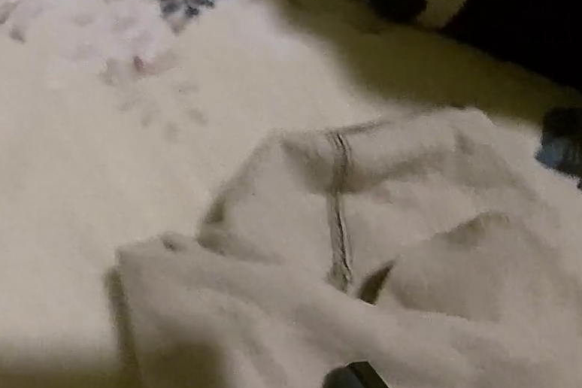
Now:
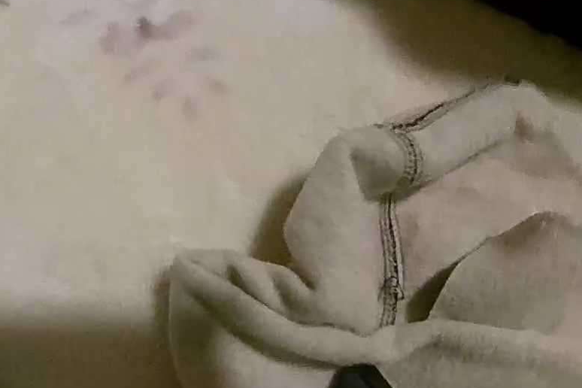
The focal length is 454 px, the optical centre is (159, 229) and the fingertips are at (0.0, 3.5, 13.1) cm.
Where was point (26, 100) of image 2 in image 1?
[38, 123]
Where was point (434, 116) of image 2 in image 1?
[374, 129]
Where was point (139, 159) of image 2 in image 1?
[129, 175]
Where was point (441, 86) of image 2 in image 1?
[392, 112]
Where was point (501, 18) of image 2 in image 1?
[460, 49]
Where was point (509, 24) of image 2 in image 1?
[468, 55]
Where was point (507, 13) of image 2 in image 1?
[467, 44]
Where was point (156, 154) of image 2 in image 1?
[143, 171]
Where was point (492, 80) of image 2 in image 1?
[439, 105]
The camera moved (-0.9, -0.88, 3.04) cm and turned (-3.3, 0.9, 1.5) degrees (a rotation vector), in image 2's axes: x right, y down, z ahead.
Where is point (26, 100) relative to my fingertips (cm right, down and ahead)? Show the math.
Same point in image 1: (38, 123)
Lens distortion: small
With the camera's turn undone = (38, 123) rotated by (3.3, -0.9, -1.5) degrees = (25, 98)
Disparity in y = 98 - 100 = -2 px, too small to triangulate
Depth by eye ≈ 15.8 cm
Right of the camera ≈ -4.9 cm
Down from the camera ≈ -4.8 cm
Offset = (right, down, depth) - fingertips = (-4.9, -4.8, 15.8) - (0.0, 3.5, 13.1) = (-4.9, -8.3, 2.7) cm
Between the fingers? no
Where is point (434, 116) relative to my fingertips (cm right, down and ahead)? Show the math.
Same point in image 1: (374, 129)
Lens distortion: too large to triangulate
Depth by eye ≈ 11.7 cm
Right of the camera ≈ 8.4 cm
Down from the camera ≈ -3.4 cm
Offset = (right, down, depth) - fingertips = (8.4, -3.4, 11.7) - (0.0, 3.5, 13.1) = (8.4, -6.9, -1.4) cm
Between the fingers? no
